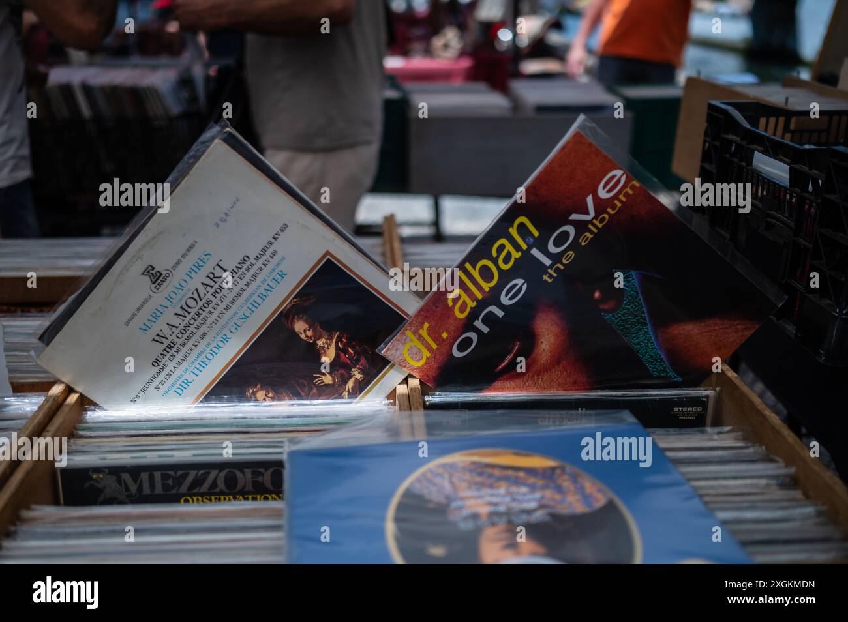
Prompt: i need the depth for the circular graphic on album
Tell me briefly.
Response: Approximately 0.896m.

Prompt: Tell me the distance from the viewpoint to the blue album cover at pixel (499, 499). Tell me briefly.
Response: Somewhere near 0.908m.

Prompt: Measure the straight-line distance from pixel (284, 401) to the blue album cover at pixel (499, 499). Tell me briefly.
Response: Approximately 0.275m.

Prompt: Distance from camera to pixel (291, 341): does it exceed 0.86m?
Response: Yes

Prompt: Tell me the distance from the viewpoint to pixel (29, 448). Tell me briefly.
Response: 0.985m from the camera.

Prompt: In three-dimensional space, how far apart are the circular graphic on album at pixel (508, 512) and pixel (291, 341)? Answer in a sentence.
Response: The distance is about 0.303m.

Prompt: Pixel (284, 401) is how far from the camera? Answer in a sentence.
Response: I'd estimate 1.101m.

